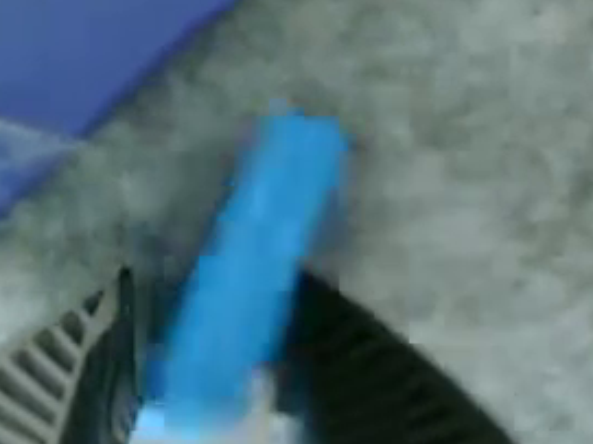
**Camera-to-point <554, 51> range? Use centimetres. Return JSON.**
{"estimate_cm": 11.0}

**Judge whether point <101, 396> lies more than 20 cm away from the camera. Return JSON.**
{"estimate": false}

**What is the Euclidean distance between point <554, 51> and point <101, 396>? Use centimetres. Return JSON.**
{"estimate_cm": 6.1}

